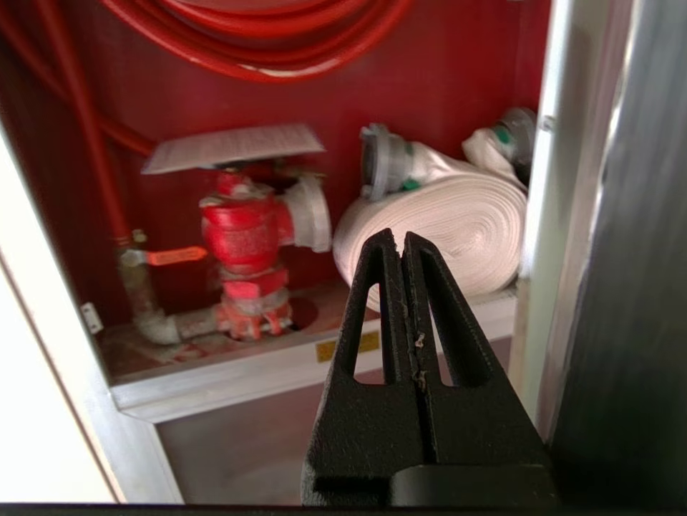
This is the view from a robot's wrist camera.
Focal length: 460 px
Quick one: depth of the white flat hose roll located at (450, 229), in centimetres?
About 66.0 centimetres from the camera.
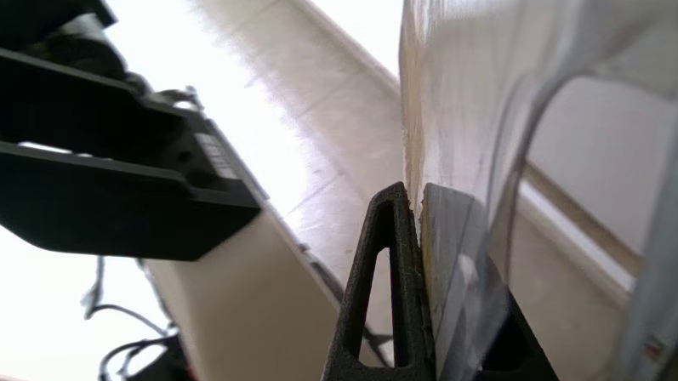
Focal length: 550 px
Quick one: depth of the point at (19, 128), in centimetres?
About 27.3 centimetres from the camera.
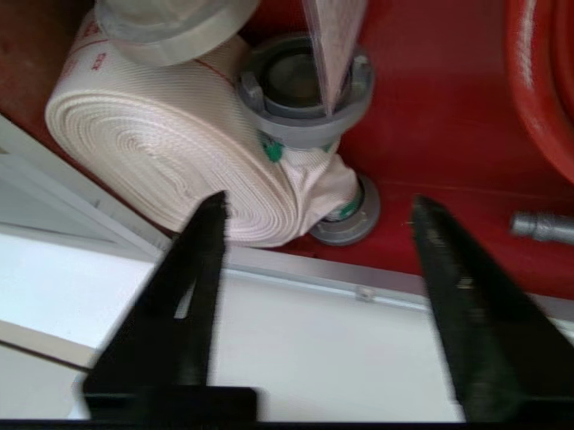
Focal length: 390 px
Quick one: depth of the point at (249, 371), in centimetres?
About 44.0 centimetres from the camera.
